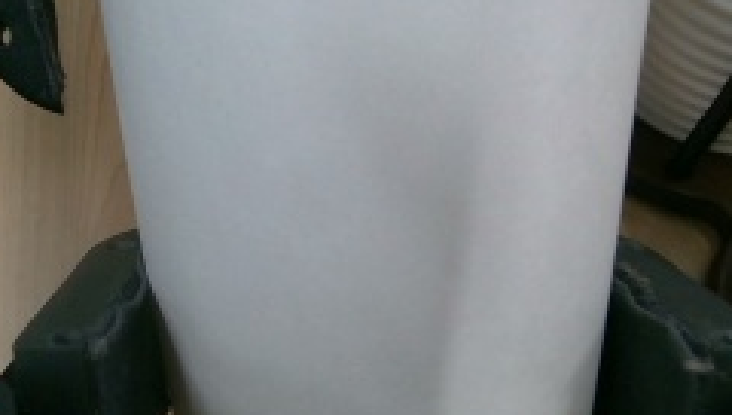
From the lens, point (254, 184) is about 0.062 metres away.
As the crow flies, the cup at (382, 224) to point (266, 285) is 0.014 metres.
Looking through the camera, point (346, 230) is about 0.062 metres away.
